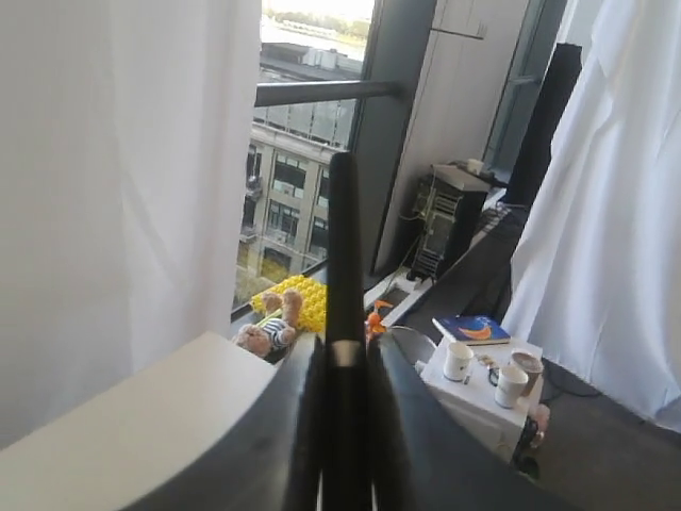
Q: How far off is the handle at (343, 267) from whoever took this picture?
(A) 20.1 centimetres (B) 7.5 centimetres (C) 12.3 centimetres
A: C
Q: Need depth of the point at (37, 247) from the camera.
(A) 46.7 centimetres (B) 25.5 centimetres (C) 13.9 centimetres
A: A
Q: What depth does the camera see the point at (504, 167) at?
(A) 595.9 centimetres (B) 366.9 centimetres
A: B
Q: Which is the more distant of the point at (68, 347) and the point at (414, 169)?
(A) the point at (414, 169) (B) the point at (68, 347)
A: A
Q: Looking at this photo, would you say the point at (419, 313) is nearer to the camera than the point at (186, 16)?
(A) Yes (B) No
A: B
